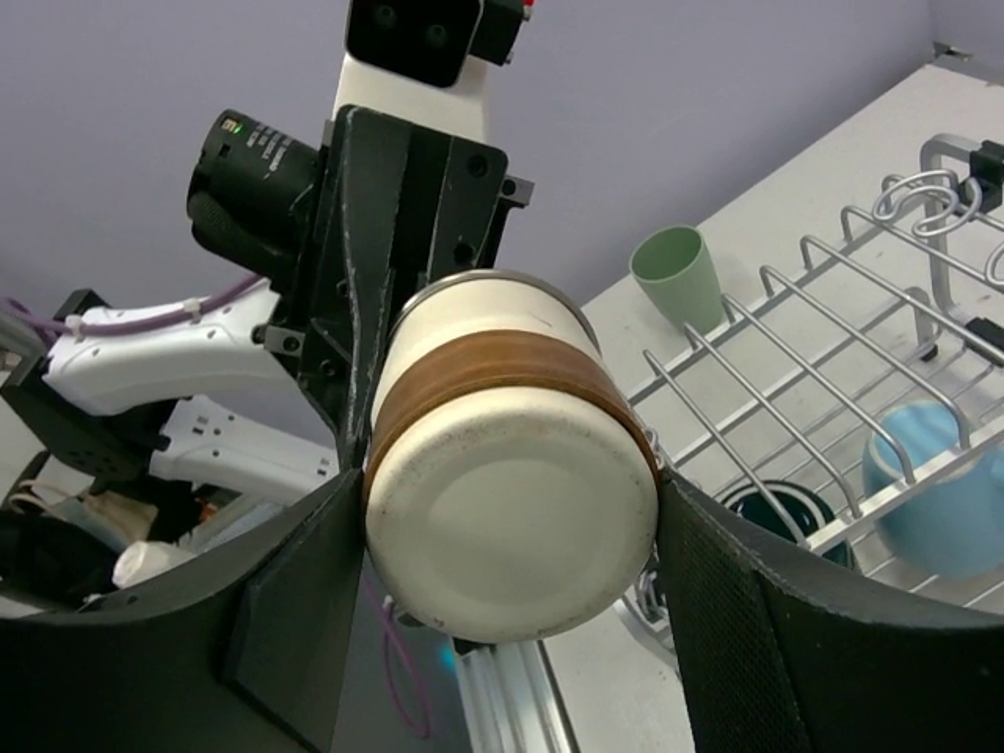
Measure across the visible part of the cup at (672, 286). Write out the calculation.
Real span ≈ 6.6 cm
Edge pixels: (650, 298), (712, 267)
Span in pixels = sqrt((712 - 650)^2 + (298 - 267)^2) = 69 px
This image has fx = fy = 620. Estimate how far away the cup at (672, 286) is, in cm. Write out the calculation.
Depth = focal length * real span / span in pixels = 620 * 6.6 / 69 = 59.3 cm
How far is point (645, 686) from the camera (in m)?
0.503
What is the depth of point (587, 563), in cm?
12.2
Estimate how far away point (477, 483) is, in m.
0.113
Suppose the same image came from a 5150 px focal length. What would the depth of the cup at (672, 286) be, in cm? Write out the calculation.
Depth = focal length * real span / span in pixels = 5150 * 6.6 / 69 = 492.6 cm
